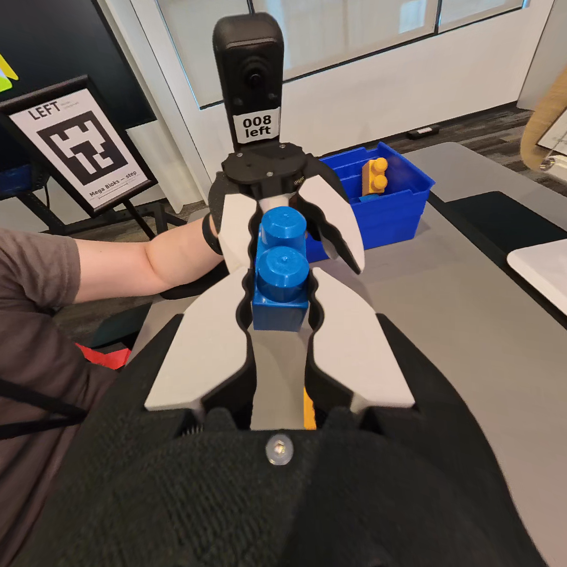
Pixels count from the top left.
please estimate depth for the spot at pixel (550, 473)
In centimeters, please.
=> 19.3
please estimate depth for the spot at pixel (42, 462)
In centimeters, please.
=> 29.5
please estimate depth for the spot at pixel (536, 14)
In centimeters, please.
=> 203.8
